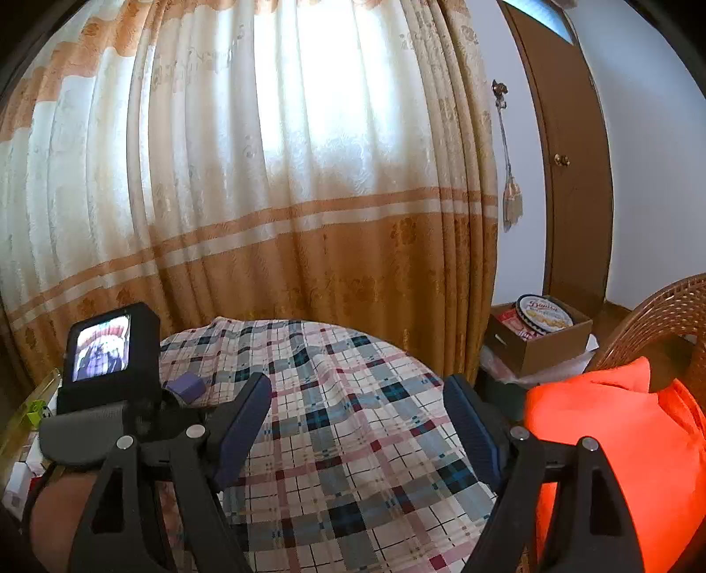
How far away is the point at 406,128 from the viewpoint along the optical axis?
0.589 metres

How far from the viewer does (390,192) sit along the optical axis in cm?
68.2

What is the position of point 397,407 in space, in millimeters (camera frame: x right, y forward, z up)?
(37, 231, -93)

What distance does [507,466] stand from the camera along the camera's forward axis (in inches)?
2.36

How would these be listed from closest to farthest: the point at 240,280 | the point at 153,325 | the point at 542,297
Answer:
1. the point at 153,325
2. the point at 240,280
3. the point at 542,297

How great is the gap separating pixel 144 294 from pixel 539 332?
1181mm

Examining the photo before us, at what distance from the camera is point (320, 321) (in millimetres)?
664

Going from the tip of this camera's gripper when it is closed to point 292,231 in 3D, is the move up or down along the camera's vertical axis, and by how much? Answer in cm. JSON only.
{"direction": "up", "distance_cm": 20.3}

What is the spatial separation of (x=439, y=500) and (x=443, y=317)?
25.30 inches

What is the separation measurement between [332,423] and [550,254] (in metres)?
1.272

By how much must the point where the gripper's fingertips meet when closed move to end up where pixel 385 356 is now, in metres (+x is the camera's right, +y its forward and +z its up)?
(0.033, 0.180, -0.025)

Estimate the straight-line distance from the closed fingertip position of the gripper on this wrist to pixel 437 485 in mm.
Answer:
105

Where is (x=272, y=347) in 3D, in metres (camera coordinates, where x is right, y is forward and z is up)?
(-0.116, 0.363, -0.061)

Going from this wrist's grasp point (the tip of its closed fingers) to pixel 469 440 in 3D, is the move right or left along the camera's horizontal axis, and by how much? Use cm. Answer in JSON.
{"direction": "right", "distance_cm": 3.9}

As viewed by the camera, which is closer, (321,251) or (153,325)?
(153,325)

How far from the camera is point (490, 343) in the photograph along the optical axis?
2.916 feet

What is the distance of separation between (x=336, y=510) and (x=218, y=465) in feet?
0.426

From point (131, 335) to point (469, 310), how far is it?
0.820m

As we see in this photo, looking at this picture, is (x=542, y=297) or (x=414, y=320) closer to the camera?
(x=414, y=320)

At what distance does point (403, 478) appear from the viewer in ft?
0.525

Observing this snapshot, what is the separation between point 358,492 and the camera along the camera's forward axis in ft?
0.517

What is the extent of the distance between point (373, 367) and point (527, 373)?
70.9cm

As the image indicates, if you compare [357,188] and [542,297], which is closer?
[357,188]

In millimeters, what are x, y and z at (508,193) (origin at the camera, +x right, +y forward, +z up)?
(558, 825, 406)

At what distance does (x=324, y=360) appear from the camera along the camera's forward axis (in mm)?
310

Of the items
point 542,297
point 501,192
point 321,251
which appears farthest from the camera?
point 542,297

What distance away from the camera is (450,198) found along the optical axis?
63.7 cm
